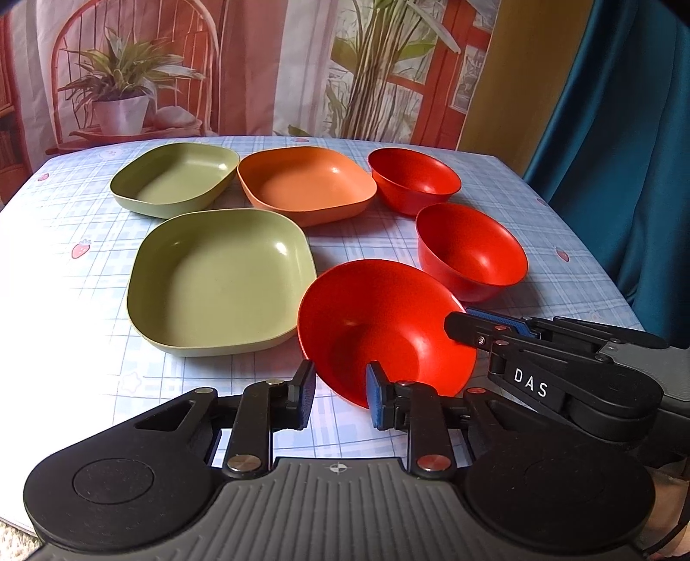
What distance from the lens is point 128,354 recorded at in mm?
203

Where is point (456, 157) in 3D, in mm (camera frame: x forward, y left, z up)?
(561, -231, 258)

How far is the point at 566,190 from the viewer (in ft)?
1.727

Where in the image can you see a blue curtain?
[625, 151]

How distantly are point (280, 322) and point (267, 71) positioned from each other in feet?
1.655

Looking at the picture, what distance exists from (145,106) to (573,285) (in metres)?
0.781

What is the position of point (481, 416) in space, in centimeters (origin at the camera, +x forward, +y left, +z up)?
(7.5, -3.8, -3.4)

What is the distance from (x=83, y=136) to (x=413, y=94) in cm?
72.0

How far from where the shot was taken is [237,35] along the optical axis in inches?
16.52

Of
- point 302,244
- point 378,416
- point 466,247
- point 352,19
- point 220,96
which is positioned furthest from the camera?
point 220,96

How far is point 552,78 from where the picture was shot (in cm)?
47.9

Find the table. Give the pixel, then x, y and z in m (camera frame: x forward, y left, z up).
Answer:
(65, 224), at (0.279, 0.327, 0.079)

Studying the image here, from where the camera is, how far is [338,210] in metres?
0.311

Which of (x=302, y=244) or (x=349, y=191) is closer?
(x=302, y=244)

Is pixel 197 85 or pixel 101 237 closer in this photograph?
pixel 101 237

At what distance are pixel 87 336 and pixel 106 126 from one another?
1.837 ft

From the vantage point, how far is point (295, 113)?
56.3 cm

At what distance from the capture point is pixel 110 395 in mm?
178

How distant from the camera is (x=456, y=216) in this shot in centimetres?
31.9
